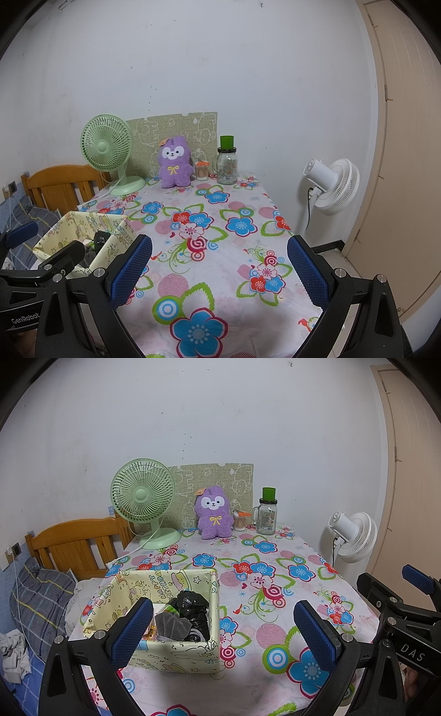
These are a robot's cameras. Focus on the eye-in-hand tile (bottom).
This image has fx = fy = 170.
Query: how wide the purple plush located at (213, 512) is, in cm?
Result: 12.8 centimeters.
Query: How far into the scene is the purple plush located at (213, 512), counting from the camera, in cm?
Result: 62.7 centimeters.
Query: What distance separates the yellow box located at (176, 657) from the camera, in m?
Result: 0.175 meters.
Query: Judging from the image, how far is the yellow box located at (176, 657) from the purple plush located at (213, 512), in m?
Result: 0.530 meters.
